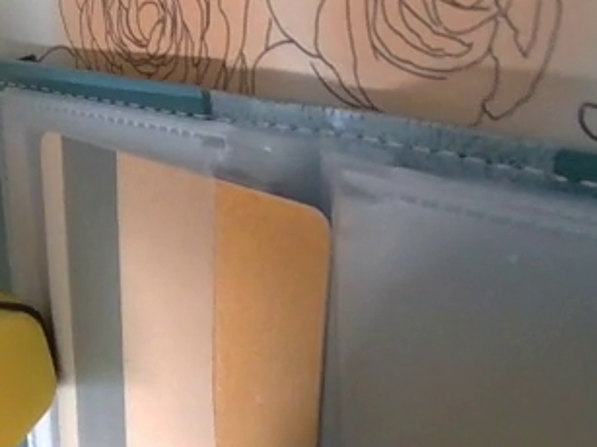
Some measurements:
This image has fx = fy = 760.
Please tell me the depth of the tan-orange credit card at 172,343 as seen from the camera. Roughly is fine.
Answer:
about 10 cm
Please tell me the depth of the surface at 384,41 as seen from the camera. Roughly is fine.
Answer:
about 8 cm
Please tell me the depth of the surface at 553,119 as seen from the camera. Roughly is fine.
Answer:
about 7 cm
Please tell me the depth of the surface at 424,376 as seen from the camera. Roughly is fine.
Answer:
about 8 cm
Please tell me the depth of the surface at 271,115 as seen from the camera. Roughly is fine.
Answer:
about 9 cm
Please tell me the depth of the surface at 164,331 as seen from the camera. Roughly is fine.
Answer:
about 10 cm
